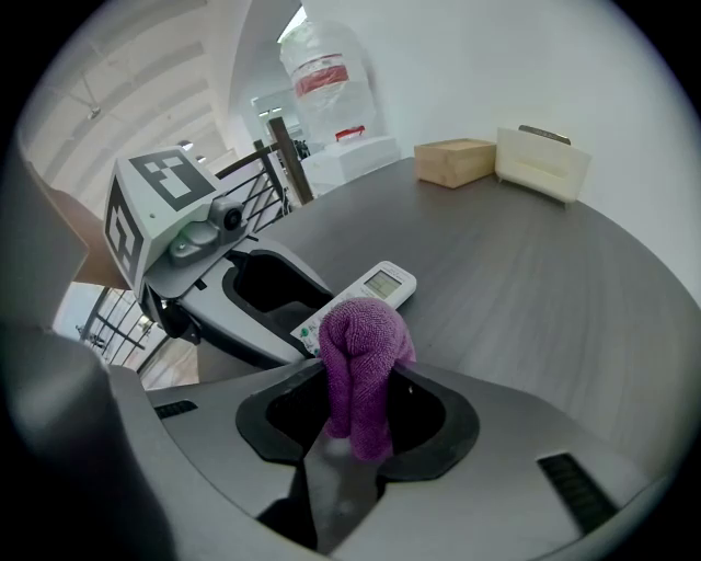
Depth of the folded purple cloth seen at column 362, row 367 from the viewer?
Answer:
80 millimetres
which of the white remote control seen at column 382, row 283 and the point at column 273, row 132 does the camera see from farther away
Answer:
the point at column 273, row 132
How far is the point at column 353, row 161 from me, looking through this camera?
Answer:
466 millimetres
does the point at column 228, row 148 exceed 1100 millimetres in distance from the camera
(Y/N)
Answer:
Y
